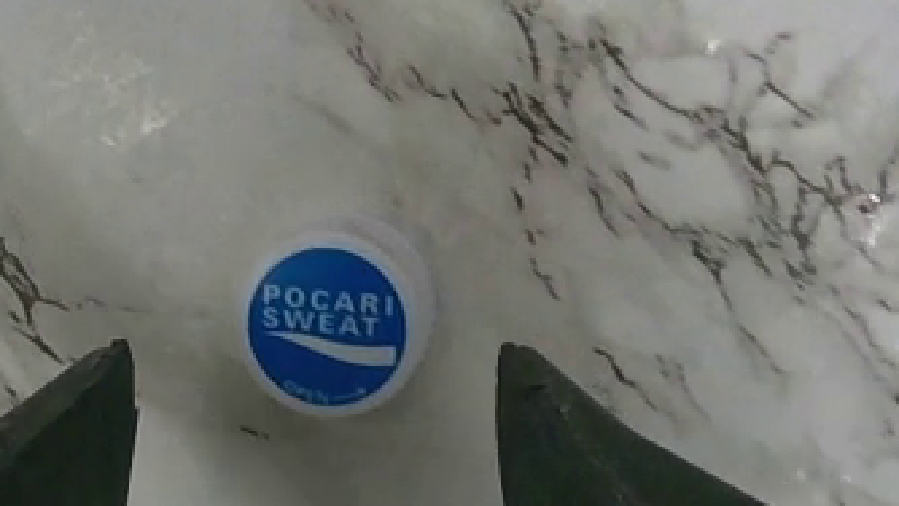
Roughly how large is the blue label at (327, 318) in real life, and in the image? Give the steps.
Real size ≈ 2.5 cm
Edges: (327, 248), (327, 407)
Size in pixels = 407 - 248 = 159 px
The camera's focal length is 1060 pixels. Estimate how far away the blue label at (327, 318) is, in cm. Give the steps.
Depth = focal length · real size / size in pixels = 1060 · 2.5 / 159 = 16.7 cm
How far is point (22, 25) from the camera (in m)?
0.176
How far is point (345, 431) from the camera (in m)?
0.178
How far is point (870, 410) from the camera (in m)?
0.164
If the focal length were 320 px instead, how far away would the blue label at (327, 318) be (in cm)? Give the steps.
Depth = focal length · real size / size in pixels = 320 · 2.5 / 159 = 5.0 cm
